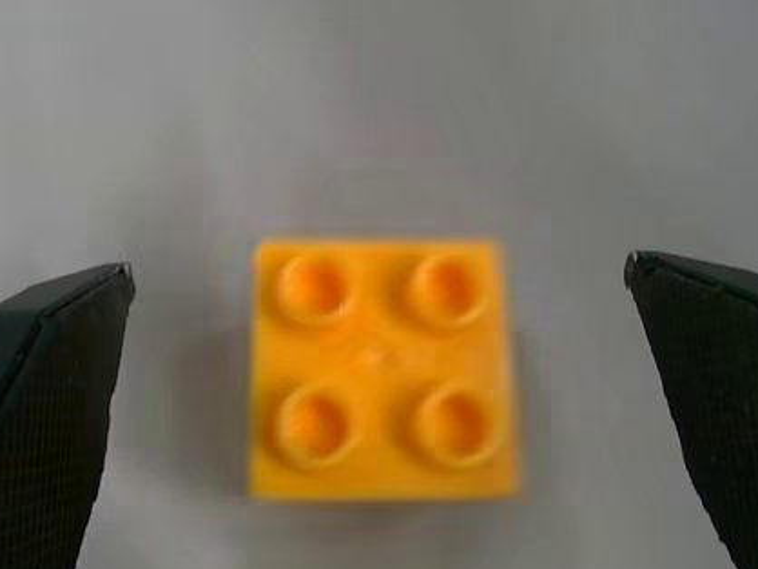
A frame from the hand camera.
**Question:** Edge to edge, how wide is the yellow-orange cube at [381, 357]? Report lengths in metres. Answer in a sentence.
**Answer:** A gripper closing on the yellow-orange cube at [381, 357] needs an opening of about 0.035 metres.

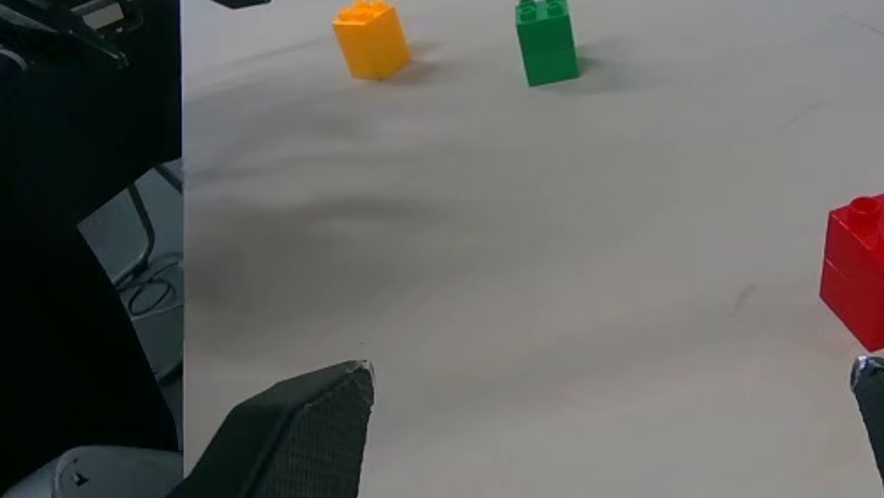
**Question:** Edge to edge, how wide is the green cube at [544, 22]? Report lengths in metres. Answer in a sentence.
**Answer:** A gripper closing on the green cube at [544, 22] needs an opening of about 0.028 metres.

